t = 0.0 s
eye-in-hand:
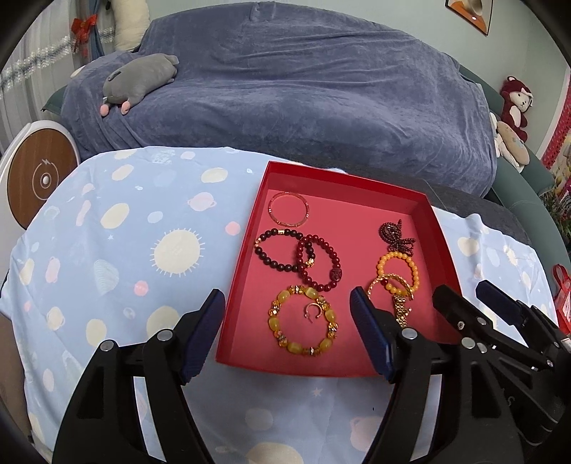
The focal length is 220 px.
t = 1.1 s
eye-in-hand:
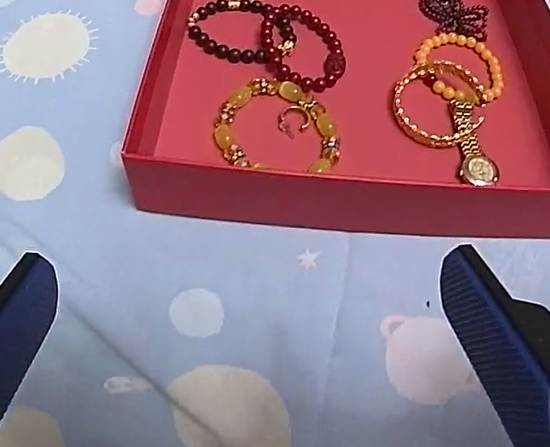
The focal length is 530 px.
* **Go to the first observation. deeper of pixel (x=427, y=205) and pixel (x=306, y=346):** Pixel (x=427, y=205).
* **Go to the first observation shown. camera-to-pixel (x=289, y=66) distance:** 841 mm.
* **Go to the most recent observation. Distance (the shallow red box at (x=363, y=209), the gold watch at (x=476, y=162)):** 86 mm.
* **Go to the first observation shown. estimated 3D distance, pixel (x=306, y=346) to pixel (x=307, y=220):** 158 mm.
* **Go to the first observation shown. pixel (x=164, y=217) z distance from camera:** 263 mm.
